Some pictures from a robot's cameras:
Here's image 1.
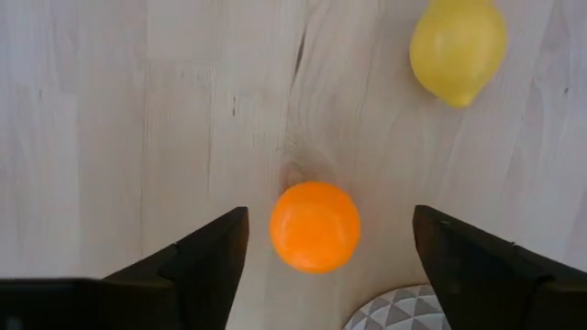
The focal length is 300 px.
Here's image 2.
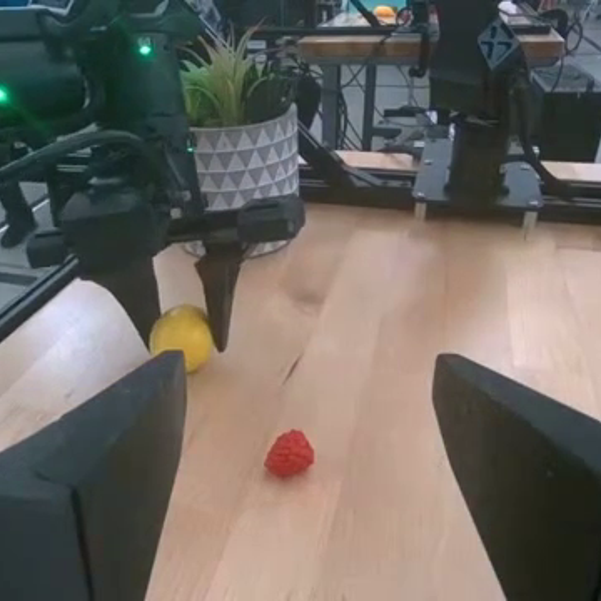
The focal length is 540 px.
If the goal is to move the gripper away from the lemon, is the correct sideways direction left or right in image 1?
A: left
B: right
A
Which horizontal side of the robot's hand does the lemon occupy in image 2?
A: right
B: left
B
